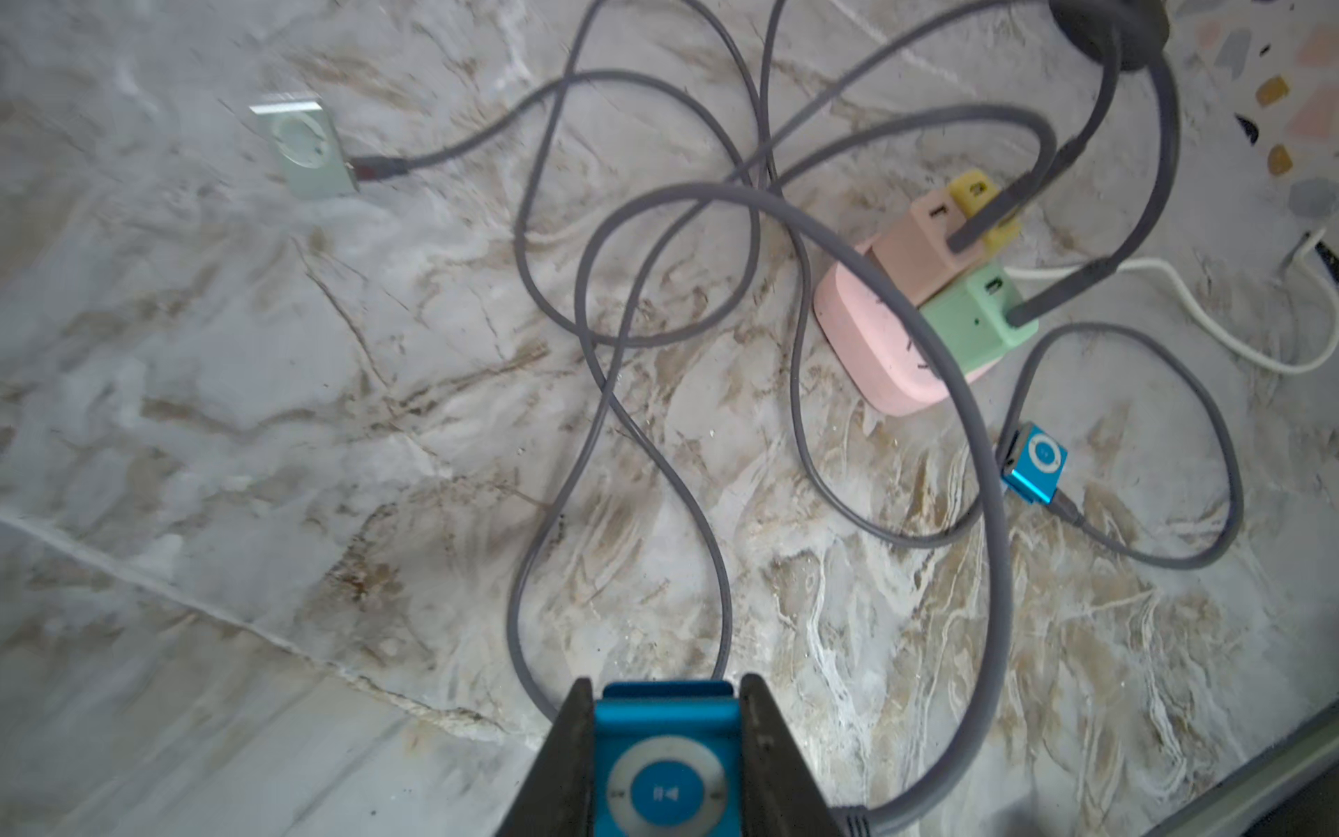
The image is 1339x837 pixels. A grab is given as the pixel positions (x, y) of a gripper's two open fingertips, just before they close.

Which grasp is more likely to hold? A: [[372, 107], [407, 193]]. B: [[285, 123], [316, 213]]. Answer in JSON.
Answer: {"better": "B", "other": "misses"}

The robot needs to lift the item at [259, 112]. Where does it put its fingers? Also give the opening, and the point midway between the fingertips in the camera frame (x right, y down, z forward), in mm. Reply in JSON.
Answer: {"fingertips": [[275, 197], [345, 128]], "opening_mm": 53, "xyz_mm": [-183, -135, 246]}

